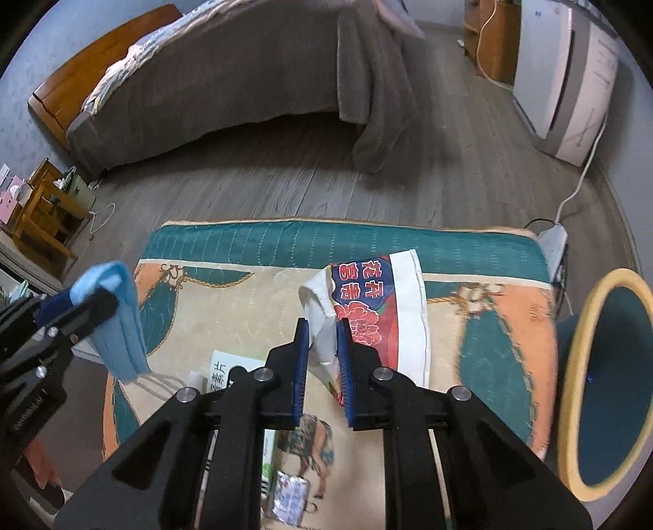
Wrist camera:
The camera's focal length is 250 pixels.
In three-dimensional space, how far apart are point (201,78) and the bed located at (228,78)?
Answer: 9.9 cm
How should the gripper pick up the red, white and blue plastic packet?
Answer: Pinch it gently by an edge.
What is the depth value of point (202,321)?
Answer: 23.9 cm
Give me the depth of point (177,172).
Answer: 81.2 cm
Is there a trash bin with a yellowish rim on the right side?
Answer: Yes, there is.
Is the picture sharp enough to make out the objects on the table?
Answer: Yes, the table and the objects on it are reasonably clear.
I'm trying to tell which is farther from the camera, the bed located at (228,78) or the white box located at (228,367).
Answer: the bed
